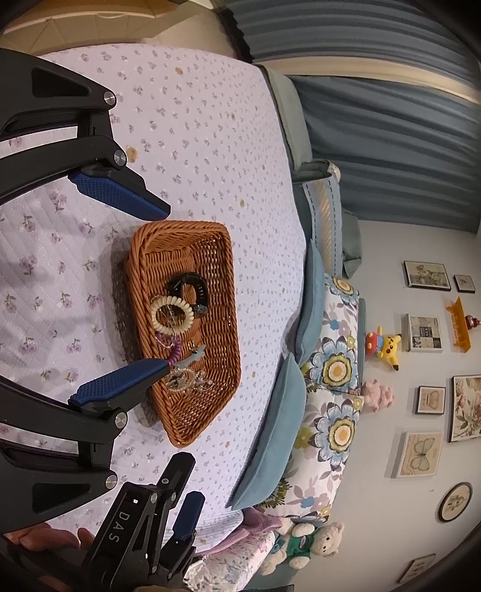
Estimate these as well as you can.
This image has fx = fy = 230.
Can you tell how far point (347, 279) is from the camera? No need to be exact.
approx. 1.70 m

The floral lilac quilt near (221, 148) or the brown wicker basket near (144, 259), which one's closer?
the brown wicker basket

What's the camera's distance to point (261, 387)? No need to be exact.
approx. 0.70 m

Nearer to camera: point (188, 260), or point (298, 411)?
point (188, 260)

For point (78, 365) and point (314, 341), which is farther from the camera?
point (314, 341)

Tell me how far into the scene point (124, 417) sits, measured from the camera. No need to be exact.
approx. 0.08 m

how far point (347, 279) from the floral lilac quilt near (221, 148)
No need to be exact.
approx. 1.64 m

